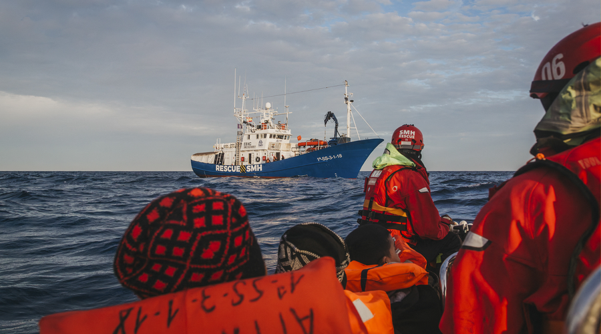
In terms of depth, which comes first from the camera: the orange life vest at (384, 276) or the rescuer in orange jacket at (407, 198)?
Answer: The orange life vest
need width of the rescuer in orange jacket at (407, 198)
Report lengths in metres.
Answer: 0.53 m
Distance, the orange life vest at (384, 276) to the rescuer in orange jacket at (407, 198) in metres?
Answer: 0.98 m
